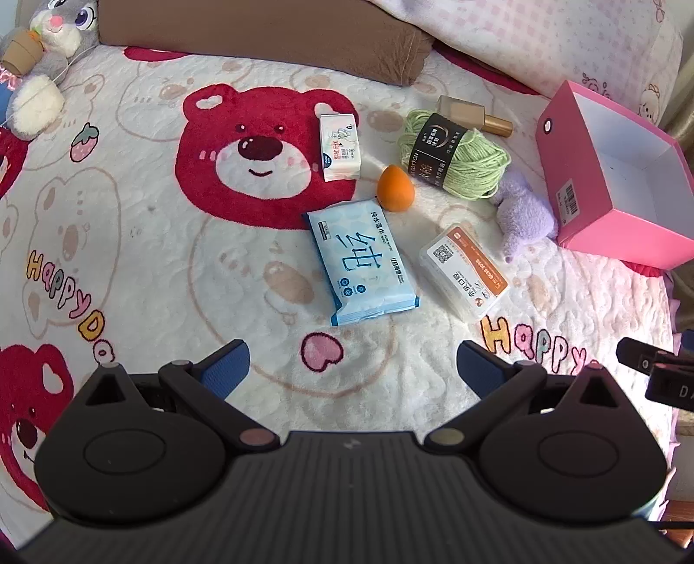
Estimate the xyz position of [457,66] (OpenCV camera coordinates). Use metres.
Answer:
(0.171, -0.319, 0.421)

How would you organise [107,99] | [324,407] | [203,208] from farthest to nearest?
[107,99], [203,208], [324,407]

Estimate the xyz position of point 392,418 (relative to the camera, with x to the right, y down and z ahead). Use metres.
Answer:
(0.038, 0.136, 0.268)

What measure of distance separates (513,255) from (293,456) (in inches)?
12.85

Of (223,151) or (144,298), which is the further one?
(223,151)

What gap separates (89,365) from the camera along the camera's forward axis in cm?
24.7

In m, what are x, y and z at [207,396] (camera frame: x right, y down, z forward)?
(-0.037, 0.034, 0.075)

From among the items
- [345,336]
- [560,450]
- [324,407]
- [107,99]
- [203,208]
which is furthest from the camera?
[107,99]

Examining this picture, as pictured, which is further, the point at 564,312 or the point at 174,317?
the point at 564,312

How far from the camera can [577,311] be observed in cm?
31.7

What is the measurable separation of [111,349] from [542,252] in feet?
1.609

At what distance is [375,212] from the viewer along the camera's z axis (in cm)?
33.0

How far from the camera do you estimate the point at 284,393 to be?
269 millimetres

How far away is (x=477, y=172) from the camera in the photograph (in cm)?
30.0

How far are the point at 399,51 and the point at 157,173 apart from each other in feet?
1.160

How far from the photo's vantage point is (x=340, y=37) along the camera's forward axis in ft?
1.182

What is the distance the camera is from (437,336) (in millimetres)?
295

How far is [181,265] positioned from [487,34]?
488 millimetres

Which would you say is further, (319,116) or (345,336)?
(319,116)

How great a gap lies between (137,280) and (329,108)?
1.015 ft

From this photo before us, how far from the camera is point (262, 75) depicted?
390mm

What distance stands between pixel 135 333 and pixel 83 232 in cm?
16.3

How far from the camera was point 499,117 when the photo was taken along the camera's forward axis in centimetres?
39.8
